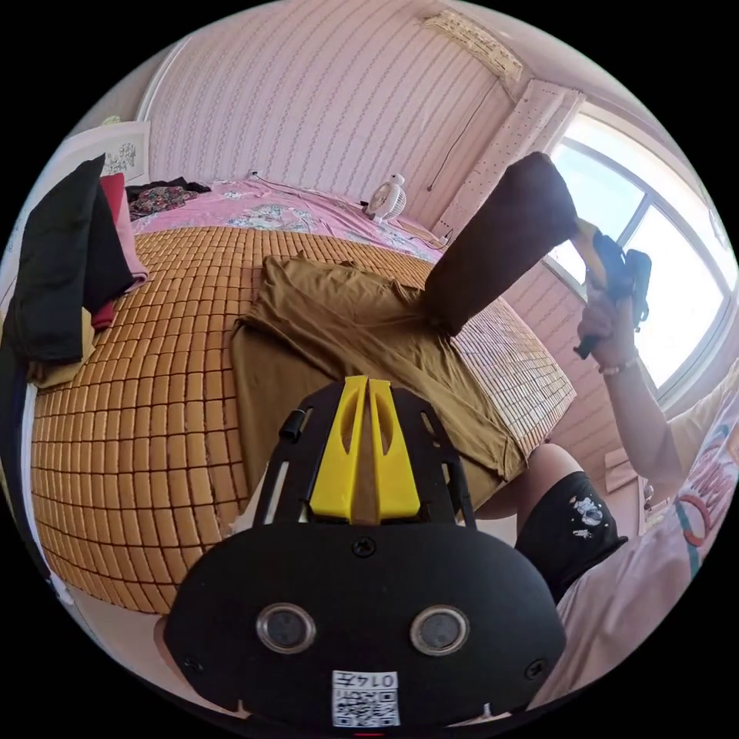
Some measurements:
From this vantage point, how far off is point x=360, y=241, in inches? Answer: 26.8 inches
How much distance separates the camera from point x=538, y=489, in inches? Answer: 12.4 inches
is point x=230, y=478 closer than 2.8 inches to the camera
Reply YES or NO. Answer: NO
How much farther from the camera is point x=315, y=237 than point x=326, y=345, in inches? Answer: 10.3 inches
Compute the depth of point x=470, y=386 in camera coordinates. (Unit: inches) Answer: 15.6 inches
How far is it from point x=538, y=489 over to point x=315, y=237, in inches? Answer: 33.5 inches
